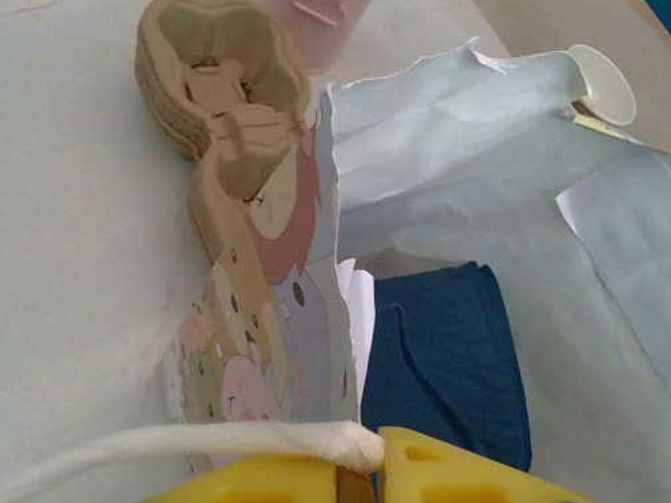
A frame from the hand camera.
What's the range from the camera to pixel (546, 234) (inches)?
around 7.9 inches

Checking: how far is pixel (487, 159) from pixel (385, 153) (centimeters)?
around 4.4 centimeters

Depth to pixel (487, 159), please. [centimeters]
around 18.3 centimeters

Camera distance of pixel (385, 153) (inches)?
around 6.4 inches

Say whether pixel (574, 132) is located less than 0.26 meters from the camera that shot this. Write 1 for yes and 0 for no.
1

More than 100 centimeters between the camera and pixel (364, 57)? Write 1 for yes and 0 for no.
0

